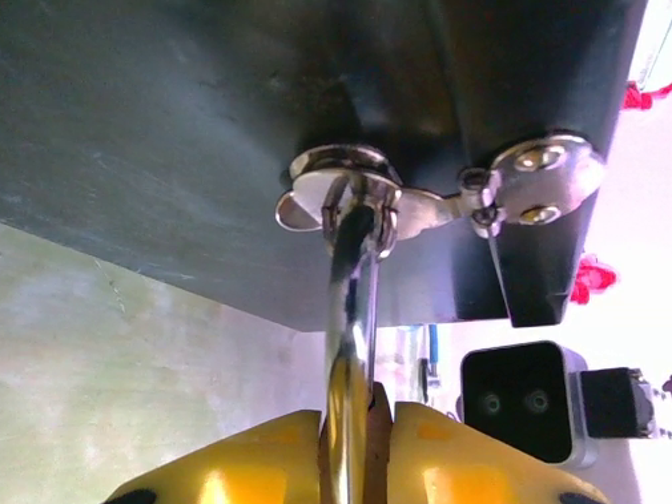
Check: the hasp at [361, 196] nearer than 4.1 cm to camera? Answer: No
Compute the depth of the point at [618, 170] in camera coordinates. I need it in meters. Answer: Around 0.671 m
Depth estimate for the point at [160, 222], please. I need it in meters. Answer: Around 0.098 m
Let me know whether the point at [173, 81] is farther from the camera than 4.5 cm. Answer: Yes
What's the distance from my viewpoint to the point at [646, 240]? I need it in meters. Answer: Around 0.640 m
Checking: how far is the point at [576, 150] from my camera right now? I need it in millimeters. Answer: Around 65 mm
